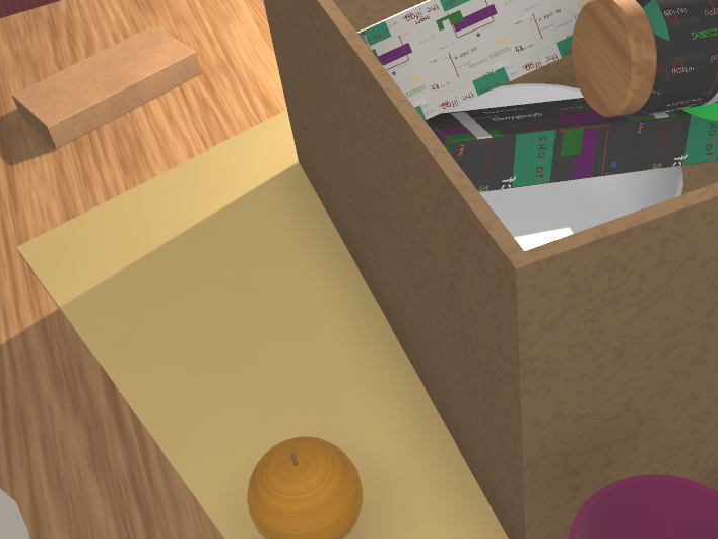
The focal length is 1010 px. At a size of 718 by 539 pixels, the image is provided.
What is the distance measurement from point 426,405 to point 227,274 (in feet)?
0.630

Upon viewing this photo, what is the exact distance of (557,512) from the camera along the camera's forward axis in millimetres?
501

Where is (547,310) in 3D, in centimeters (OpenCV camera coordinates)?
(7.5, 1.6, 40.0)

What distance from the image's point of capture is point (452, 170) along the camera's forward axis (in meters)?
0.426

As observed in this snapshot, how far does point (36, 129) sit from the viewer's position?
2.943 feet

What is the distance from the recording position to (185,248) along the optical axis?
75.4 centimetres

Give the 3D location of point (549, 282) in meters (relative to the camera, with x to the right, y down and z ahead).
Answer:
(0.074, 0.005, 0.390)

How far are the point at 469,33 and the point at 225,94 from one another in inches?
14.91

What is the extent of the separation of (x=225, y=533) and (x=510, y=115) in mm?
292

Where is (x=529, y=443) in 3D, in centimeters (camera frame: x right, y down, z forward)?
(7.7, 7.8, 45.5)

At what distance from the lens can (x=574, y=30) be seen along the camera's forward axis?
0.558 metres

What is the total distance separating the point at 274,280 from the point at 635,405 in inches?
12.50

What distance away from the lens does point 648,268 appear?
40.6cm

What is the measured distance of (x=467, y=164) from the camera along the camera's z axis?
1.878 feet

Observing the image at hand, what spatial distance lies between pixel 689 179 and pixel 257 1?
490 mm

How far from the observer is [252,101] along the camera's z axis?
2.908ft

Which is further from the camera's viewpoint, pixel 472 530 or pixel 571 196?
pixel 571 196

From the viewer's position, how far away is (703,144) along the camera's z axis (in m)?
0.615

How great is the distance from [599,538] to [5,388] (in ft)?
1.351
